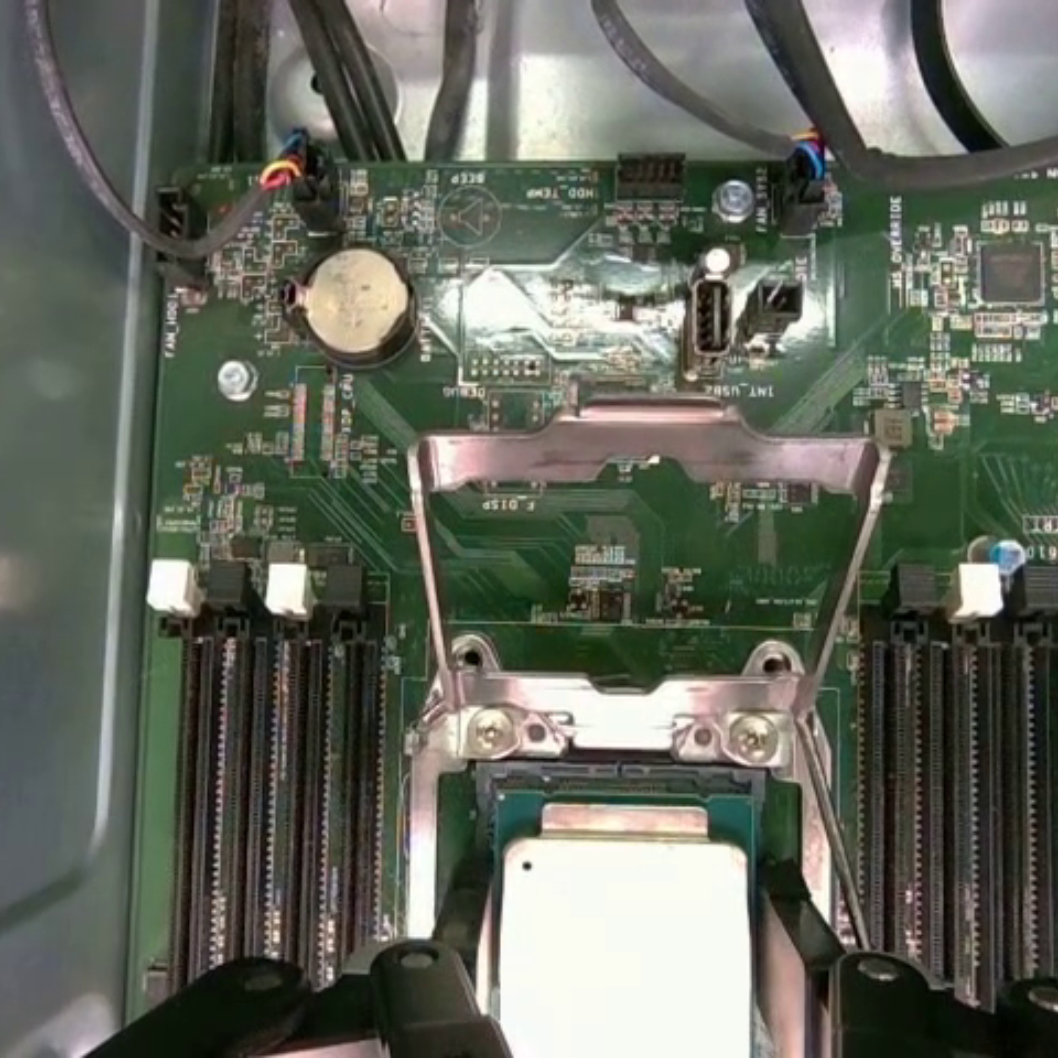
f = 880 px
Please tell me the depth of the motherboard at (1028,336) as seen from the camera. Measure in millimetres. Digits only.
162
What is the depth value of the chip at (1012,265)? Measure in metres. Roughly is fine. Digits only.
0.16
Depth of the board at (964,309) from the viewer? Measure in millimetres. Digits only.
163
